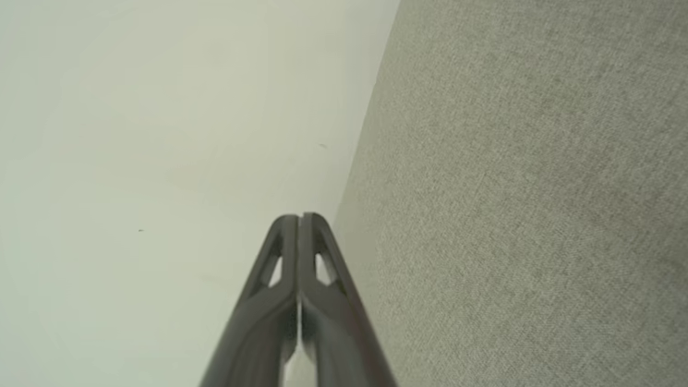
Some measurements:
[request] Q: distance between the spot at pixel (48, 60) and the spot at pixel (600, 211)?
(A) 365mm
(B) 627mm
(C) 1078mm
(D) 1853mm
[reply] B
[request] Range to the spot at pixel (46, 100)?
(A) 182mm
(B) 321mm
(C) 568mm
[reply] C
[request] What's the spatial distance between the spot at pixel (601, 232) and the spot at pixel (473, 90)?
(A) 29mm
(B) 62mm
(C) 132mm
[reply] C
